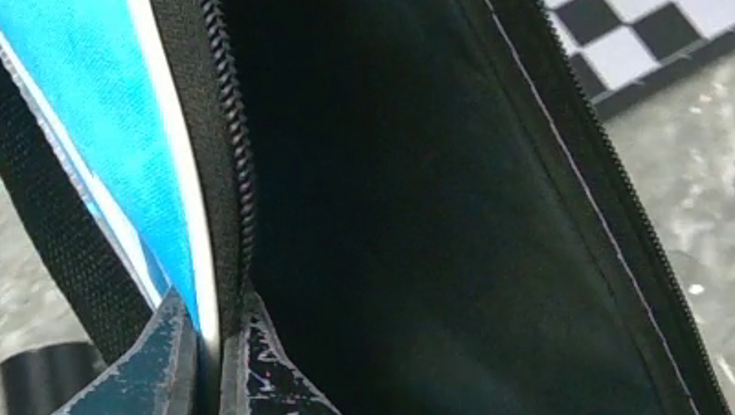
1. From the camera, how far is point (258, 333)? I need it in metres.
0.114
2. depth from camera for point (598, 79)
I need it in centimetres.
55.0
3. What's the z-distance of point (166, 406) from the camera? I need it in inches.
3.4
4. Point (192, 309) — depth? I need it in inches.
4.8
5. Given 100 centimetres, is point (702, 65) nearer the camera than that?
Yes.
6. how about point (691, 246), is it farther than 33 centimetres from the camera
Yes.
